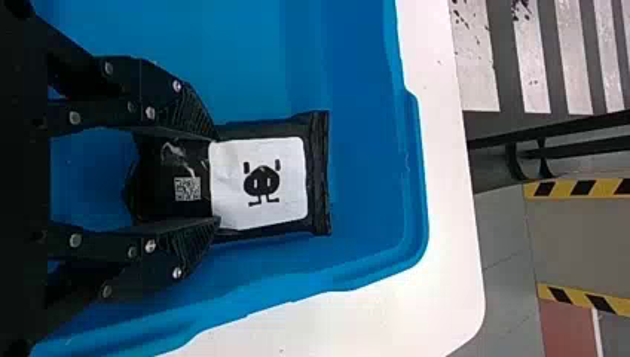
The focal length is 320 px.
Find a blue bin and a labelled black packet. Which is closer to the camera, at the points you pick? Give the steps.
Blue bin: at (277, 58), depth ≈ 25.6 cm
Labelled black packet: at (250, 180), depth ≈ 20.0 cm
Depths: 20.0 < 25.6
Answer: labelled black packet
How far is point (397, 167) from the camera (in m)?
0.23
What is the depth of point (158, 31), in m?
0.21
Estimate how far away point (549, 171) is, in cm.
216.1
